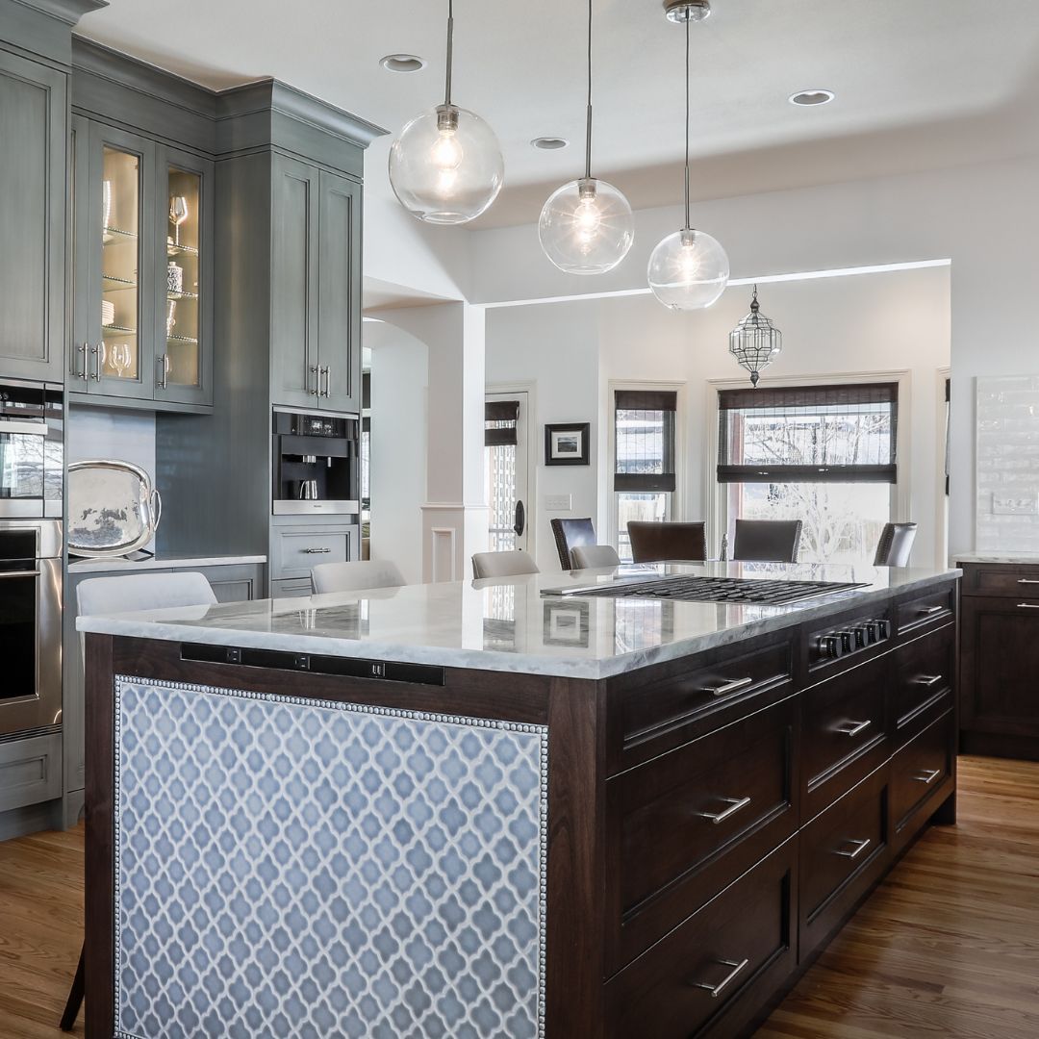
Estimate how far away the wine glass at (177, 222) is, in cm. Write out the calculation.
Opposite edges: (177, 196), (177, 245)
Real size ≈ 20.5 cm
Apparent size = 245 - 196 = 49 px
Focal length ≈ 1080 px
Distance = focal length · real size / apparent size = 1080 · 20.5 / 49 = 451.8 cm
